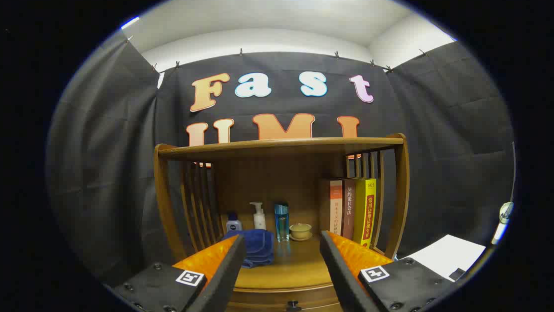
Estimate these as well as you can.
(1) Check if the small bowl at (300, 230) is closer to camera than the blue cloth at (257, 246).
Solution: No
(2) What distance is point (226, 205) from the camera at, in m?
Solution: 0.62 metres
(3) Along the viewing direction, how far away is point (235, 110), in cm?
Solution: 96 centimetres
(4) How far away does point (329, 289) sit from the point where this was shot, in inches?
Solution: 10 inches
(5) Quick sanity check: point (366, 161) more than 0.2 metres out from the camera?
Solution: Yes
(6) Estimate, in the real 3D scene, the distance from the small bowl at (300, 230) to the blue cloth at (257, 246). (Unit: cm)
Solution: 19 centimetres
